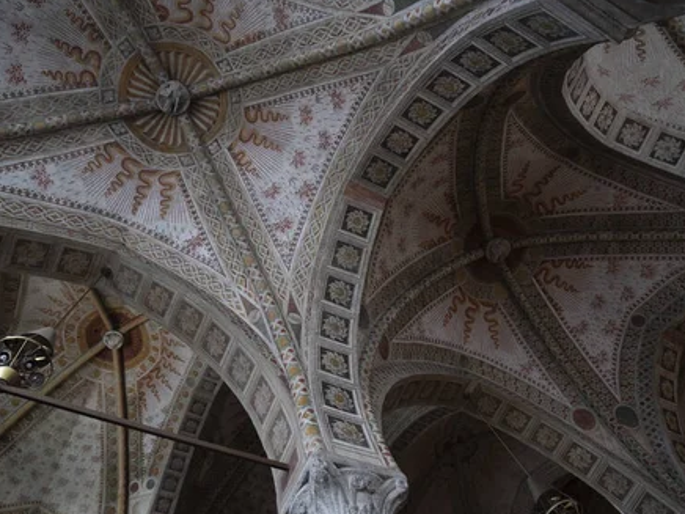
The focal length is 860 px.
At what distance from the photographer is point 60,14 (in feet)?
30.5

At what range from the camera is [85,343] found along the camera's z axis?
43.0 feet

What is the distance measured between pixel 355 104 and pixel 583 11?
2959 mm

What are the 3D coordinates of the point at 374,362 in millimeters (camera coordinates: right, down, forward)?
(346, 1133, 9342)

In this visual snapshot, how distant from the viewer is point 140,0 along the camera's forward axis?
9.45 m

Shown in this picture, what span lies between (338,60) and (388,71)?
1.96ft

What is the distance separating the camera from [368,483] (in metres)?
7.10

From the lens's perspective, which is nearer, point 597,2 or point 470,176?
point 597,2

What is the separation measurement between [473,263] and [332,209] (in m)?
2.50

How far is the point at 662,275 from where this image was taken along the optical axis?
10775 mm

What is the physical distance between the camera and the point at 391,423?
12.8 meters

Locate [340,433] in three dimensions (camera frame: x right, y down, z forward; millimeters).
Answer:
(-22, 1567, 7729)

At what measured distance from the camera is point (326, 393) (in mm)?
8163

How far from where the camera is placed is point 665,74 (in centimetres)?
1010

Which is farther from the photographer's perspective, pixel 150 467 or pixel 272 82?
pixel 150 467

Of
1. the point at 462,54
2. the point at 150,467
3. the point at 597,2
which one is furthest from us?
the point at 150,467

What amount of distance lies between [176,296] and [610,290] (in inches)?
215

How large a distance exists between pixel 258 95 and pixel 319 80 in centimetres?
75

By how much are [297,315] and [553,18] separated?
3777 millimetres

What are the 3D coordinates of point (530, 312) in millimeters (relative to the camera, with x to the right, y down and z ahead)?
(2372, 694, 10993)

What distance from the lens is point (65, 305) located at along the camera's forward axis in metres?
12.9

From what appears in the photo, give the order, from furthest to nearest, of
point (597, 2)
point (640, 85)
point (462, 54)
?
point (640, 85) → point (462, 54) → point (597, 2)

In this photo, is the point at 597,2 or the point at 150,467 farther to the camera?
the point at 150,467
